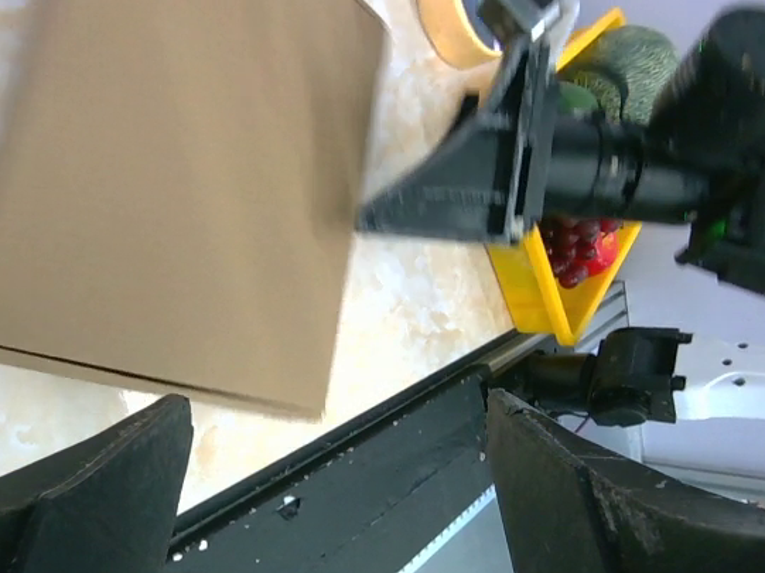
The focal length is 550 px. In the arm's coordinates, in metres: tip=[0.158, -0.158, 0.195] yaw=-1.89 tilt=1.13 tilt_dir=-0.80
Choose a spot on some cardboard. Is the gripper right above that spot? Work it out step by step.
Cardboard: at (160, 241)
Where the gripper would land: (87, 390)
Gap right in the picture ≈ 0.009 m
Gap up in the picture ≈ 0.069 m
Picture right, in the arm's axes = (cos(yaw), sin(yaw)) = (cos(-1.89), sin(-1.89)) = (-0.314, -0.949)
Picture up, in the arm's axes = (-sin(yaw), cos(yaw)) = (0.949, -0.314)
Move = gap right * picture right + gap up * picture up = 0.009 * (-0.314, -0.949) + 0.069 * (0.949, -0.314) = (0.063, -0.030) m
Goal = tip + move = (0.158, -0.158) + (0.063, -0.030) = (0.221, -0.188) m
Distance to move = sqrt(0.063^2 + (-0.030)^2) = 0.070 m
Lined up (within 0.02 m)? 0.070 >= 0.02, so no
